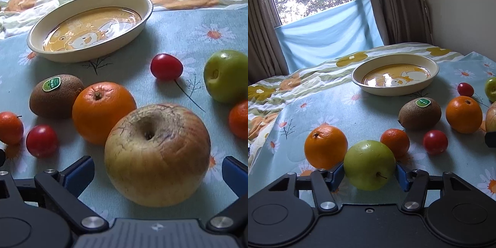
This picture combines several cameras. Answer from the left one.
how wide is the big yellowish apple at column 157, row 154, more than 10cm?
no

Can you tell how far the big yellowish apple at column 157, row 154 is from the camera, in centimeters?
about 12.1cm

